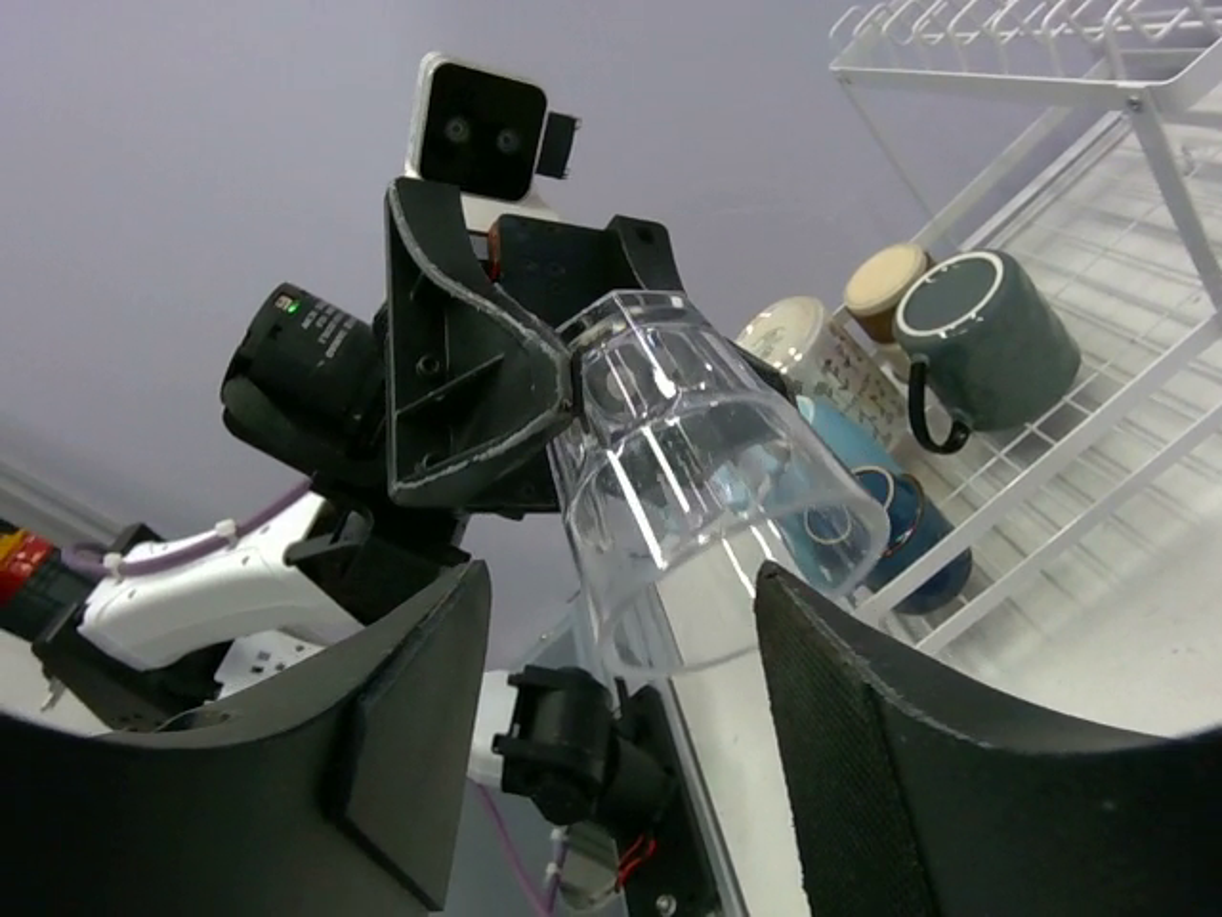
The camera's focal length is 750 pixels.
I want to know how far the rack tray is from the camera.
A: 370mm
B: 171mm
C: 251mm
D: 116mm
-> A
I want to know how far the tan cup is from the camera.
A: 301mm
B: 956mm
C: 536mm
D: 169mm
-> C
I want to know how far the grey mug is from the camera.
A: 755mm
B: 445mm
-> B
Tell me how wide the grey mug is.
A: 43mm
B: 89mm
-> B
